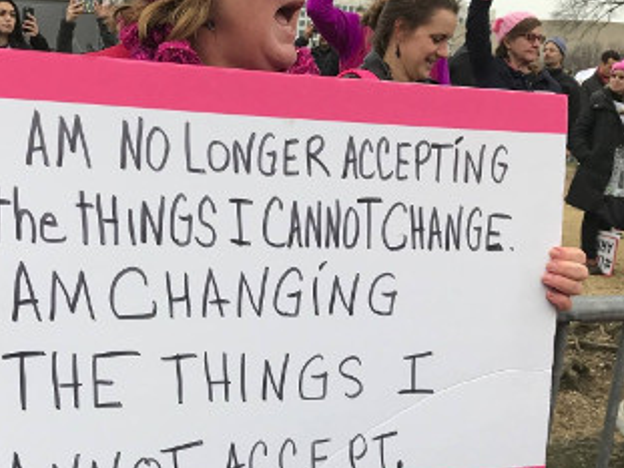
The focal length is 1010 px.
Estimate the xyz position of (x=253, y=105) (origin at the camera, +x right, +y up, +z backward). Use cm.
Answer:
(-8, 19, -147)

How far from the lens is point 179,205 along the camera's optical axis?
4.70ft

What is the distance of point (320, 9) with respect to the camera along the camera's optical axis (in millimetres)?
3546

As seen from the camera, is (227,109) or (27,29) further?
(27,29)

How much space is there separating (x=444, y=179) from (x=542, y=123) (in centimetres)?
22

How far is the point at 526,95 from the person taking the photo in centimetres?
171

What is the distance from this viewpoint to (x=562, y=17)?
44.0 m

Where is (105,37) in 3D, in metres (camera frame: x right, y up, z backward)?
(-2.27, 2.16, -11.08)

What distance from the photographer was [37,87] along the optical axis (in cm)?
132

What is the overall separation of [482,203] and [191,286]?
53cm

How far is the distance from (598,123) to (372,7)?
8.84 feet

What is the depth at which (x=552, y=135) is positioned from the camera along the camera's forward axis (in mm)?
1750

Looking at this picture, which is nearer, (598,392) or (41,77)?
(41,77)

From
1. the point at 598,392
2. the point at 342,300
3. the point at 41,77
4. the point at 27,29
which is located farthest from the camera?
the point at 27,29

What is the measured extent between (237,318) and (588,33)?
4630cm

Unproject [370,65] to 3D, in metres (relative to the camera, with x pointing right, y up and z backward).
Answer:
(0.24, 0.69, -4.22)

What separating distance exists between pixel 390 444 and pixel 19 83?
32.0 inches

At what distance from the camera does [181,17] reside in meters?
1.64

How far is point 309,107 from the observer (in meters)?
1.51

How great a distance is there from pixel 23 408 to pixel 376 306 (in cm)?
57

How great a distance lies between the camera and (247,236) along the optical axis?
148cm

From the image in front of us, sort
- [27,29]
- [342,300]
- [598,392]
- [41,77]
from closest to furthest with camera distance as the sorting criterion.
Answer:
[41,77] → [342,300] → [598,392] → [27,29]
